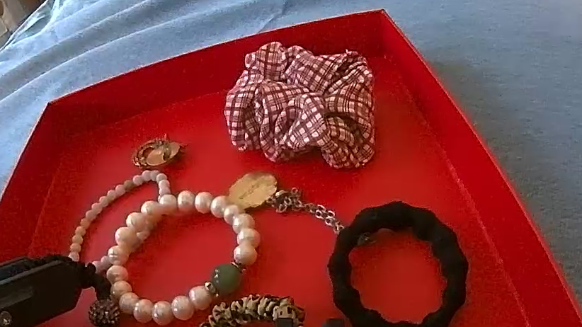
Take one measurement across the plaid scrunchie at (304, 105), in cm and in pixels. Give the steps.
True size ≈ 7.6 cm
Edge pixels: (226, 96), (373, 113)
Size in the image = √((373 − 226)² + (113 − 96)²) = 148 px
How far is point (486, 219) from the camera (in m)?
0.168
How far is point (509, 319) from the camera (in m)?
0.144
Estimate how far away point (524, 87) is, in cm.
23.0
